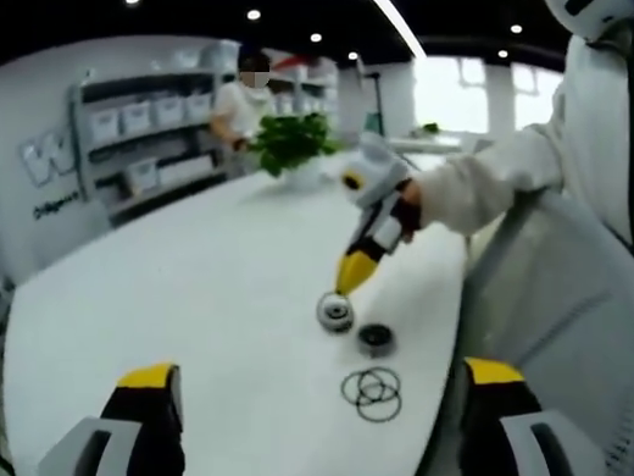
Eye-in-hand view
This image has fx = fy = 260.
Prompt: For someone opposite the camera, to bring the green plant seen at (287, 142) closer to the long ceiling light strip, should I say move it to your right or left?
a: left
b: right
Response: a

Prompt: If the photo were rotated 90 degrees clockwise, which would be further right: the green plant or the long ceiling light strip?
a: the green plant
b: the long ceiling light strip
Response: b

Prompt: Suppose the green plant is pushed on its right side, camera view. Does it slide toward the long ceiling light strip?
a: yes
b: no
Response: b

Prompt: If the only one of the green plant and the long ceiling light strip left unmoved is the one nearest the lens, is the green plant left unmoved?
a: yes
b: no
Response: a

